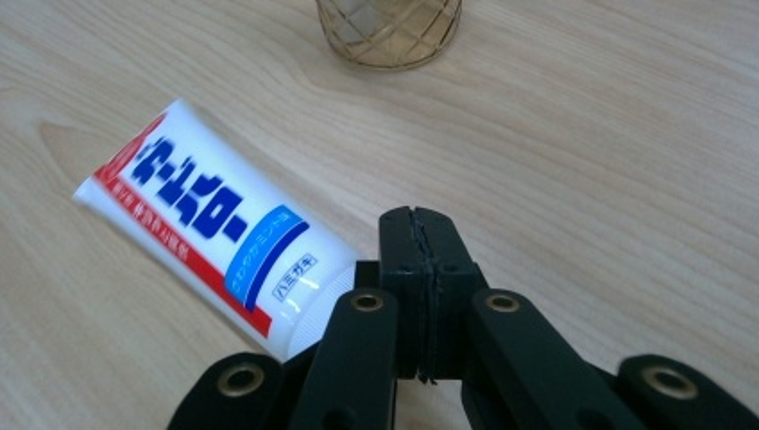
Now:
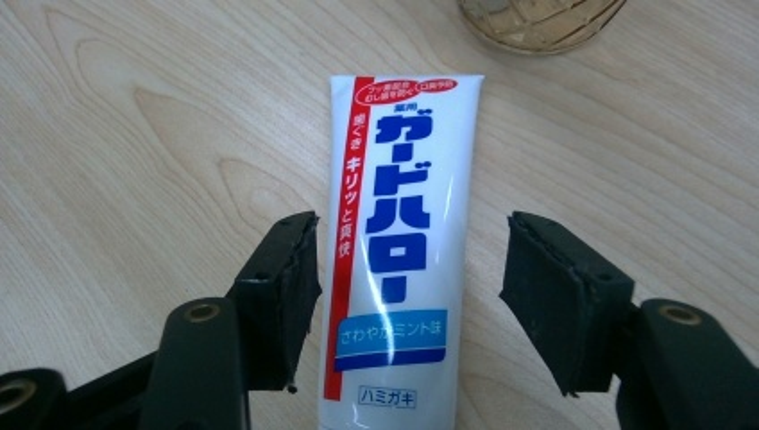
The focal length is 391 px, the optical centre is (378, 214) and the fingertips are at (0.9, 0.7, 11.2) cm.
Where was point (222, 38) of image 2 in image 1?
[127, 80]
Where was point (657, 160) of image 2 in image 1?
[497, 142]
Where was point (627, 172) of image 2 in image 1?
[470, 154]
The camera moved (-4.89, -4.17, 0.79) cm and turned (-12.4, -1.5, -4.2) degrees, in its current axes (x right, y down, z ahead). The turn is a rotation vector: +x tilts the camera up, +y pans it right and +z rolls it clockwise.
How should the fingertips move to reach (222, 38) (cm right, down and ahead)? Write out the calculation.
In image 1: (127, 80)
Lens distortion: small
With the camera's turn undone = (127, 80) rotated by (12.4, 1.5, 4.2) degrees = (129, -41)
Shift in x = 129 − 222 = -93 px
Pixels from centre = 129 − 378 = -249 px
Depth = (focal length × move right − pixels from centre × move ahead) ÷ shift = (391 × (-4.89) − (-249) × 0.79) ÷ (-93) = (-1911.99 − (-196.71)) ÷ (-93) = -1715.28 ÷ (-93) = 18.4 cm
Right of the camera = (x − centre x) × depth ÷ focal length = (222 − 378) × 18.4 ÷ 391 = -7.3 cm
Down from the camera = (y − centre y) × depth ÷ focal length = (38 − 214) × 18.4 ÷ 391 = -8.3 cm
From the fingertips = (right, down, depth) − fingertips = (-7.3, -8.3, 18.4) − (0.9, 0.7, 11.2) = (-8.2, -9.0, 7.2) cm
Between the fingers? no
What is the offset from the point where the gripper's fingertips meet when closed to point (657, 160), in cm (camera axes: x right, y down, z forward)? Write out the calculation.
In image 1: (497, 142)
Lens distortion: small
With the camera's turn undone = (497, 142) rotated by (12.4, 1.5, 4.2) degrees = (525, 59)
Shift in x = 525 − 657 = -132 px
Pixels from centre = 525 − 378 = 147 px
Depth = (focal length × move right − pixels from centre × move ahead) ÷ shift = (391 × (-4.89) − 147 × 0.79) ÷ (-132) = (-1911.99 − 116.13) ÷ (-132) = -2028.12 ÷ (-132) = 15.4 cm
Right of the camera = (x − centre x) × depth ÷ focal length = (657 − 378) × 15.4 ÷ 391 = 11.0 cm
Down from the camera = (y − centre y) × depth ÷ focal length = (160 − 214) × 15.4 ÷ 391 = -2.1 cm
From the fingertips = (right, down, depth) − fingertips = (11.0, -2.1, 15.4) − (0.9, 0.7, 11.2) = (10.1, -2.8, 4.2) cm
Between the fingers? no
